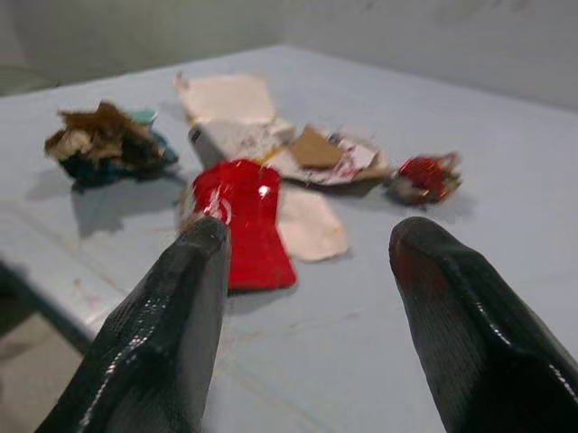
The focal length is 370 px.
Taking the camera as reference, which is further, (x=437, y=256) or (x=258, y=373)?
(x=258, y=373)

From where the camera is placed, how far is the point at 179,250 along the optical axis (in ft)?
0.250

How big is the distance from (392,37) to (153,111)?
645 mm

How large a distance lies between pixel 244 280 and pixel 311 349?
0.194ft

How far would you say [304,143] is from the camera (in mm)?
400

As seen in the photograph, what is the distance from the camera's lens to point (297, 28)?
2.930 feet

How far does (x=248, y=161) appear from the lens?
0.294m

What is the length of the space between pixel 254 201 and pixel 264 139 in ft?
0.226

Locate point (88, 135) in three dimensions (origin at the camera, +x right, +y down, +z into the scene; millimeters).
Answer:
(-155, -60, 280)

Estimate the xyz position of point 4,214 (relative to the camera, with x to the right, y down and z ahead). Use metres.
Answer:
(-0.222, 0.001, 0.283)

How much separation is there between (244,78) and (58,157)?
0.283 metres

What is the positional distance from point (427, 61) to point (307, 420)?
34.91 inches

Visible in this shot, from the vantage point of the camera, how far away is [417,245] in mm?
84

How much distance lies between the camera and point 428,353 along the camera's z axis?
0.080 metres

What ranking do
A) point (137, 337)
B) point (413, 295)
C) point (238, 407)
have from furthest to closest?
point (238, 407) > point (413, 295) > point (137, 337)

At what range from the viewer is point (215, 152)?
0.977 ft

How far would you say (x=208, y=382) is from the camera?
7.7 centimetres

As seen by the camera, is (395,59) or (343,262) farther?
(395,59)

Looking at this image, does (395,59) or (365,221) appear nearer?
(365,221)

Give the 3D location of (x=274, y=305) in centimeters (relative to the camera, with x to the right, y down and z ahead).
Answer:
(-1.0, 6.0, 23.7)

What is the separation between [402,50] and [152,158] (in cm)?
75.6

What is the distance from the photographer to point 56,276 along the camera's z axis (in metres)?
0.238

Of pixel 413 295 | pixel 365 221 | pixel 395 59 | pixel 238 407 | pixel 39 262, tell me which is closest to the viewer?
pixel 413 295
